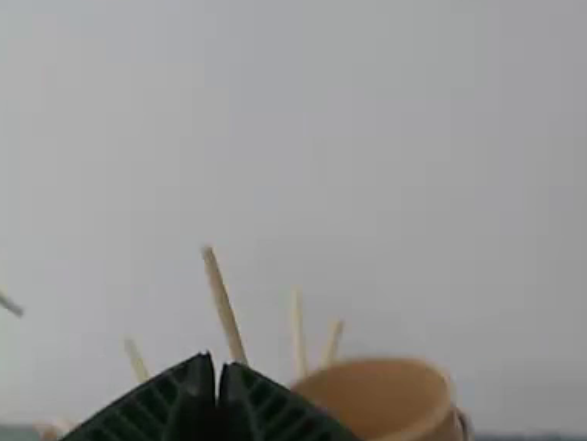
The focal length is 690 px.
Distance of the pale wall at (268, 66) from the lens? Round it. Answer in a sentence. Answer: The distance from the camera to the pale wall at (268, 66) is 21 inches.
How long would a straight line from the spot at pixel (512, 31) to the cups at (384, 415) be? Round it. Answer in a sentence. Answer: The real-world distance between the spot at pixel (512, 31) and the cups at (384, 415) is approximately 11 inches.
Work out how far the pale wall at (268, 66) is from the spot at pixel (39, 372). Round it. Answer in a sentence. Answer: The actual distance between the pale wall at (268, 66) and the spot at pixel (39, 372) is close to 16 inches.
